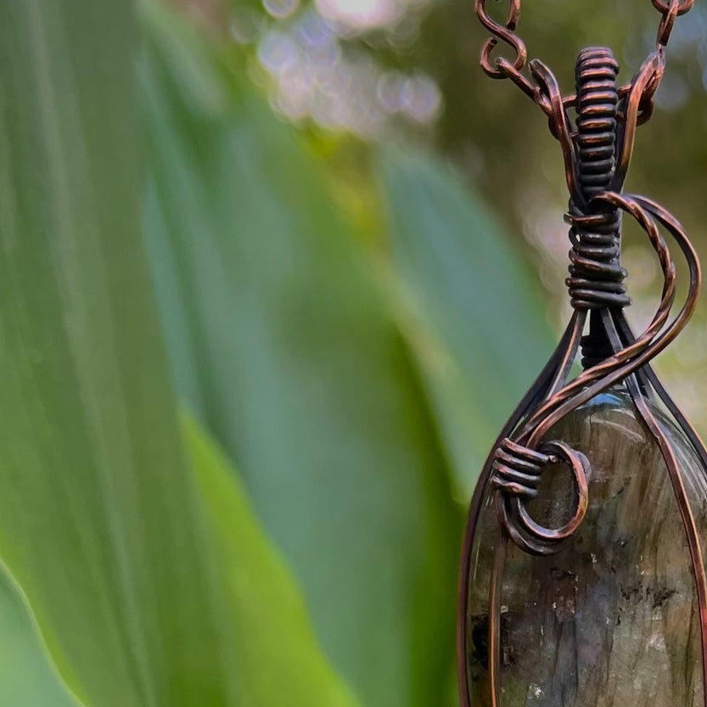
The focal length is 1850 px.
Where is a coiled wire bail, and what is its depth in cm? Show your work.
Position in the image: (589, 213)
Edges: (596, 47), (596, 364)
Apparent size = 364 - 47 = 317 px
True size ≈ 2.2 cm
Distance from the camera = focal length * true size / apparent size = 1850 * 2.2 / 317 = 12.8 cm
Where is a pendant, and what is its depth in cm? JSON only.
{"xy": [603, 578], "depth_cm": 13.1}
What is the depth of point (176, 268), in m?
0.18
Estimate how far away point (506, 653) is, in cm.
13.2
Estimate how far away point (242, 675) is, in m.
0.14
